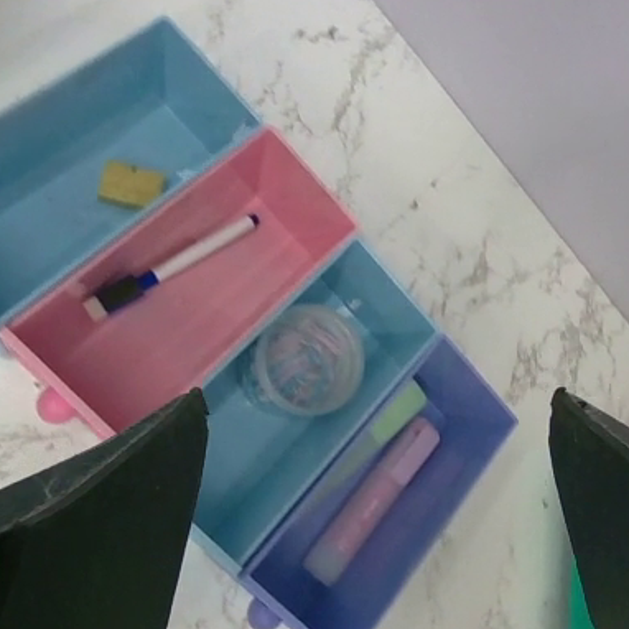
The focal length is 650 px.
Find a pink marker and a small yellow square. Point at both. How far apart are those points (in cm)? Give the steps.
Pink marker: pixel (341, 540), depth ≈ 37.8 cm
Small yellow square: pixel (132, 186), depth ≈ 35.6 cm
Difference across the image ≈ 23.4 cm
Depth difference = 37.8 − 35.6 = 2.2 cm
Distance = √(difference across the image² + depth difference²) = √(23.4² + 2.2²) = 23.5 cm
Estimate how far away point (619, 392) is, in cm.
52.1
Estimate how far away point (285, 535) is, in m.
0.374
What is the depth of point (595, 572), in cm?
11.7
